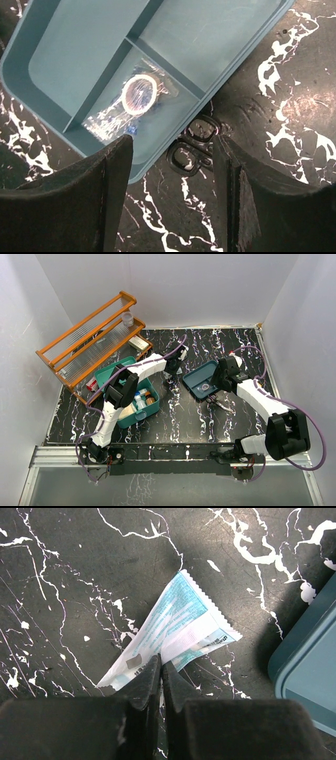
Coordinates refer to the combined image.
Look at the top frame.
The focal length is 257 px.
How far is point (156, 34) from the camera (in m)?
0.210
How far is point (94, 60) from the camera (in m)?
0.227
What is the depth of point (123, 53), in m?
0.216
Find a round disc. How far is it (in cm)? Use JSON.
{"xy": [137, 97], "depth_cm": 21.7}
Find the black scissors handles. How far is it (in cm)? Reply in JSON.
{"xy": [195, 144], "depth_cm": 22.7}
